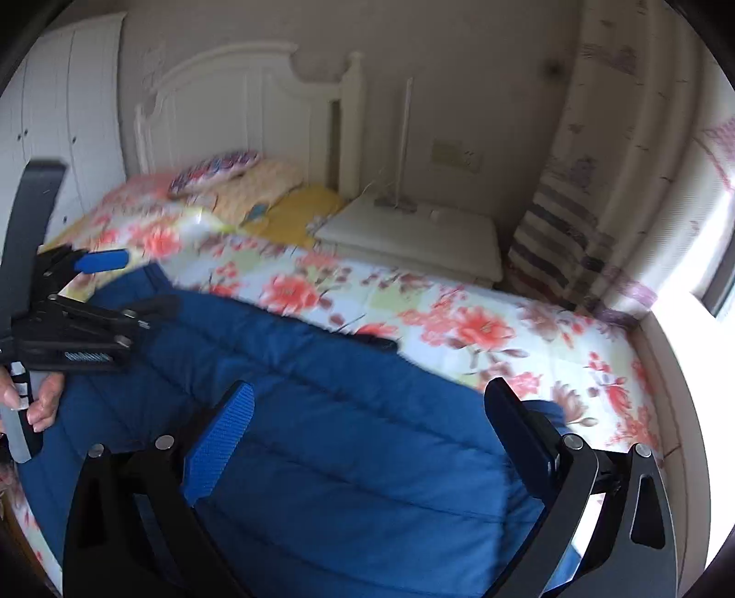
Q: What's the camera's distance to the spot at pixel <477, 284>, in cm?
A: About 69 cm.
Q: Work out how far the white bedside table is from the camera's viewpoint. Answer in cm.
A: It's about 79 cm away.
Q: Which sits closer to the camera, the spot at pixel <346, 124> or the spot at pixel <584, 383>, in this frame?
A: The spot at pixel <584, 383> is closer to the camera.
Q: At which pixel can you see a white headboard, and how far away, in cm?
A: <239, 106>, 90 cm
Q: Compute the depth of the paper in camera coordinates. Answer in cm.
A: I can't tell, because I don't see any paper.
